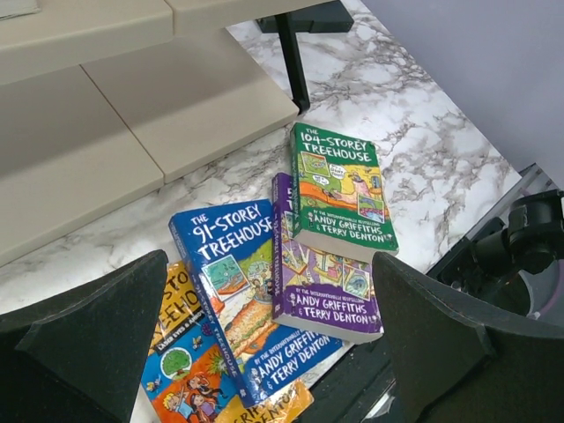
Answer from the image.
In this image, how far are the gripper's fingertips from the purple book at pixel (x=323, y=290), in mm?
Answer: 244 mm
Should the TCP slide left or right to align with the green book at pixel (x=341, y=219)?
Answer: right
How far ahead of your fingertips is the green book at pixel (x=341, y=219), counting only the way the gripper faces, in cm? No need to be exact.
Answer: 18 cm
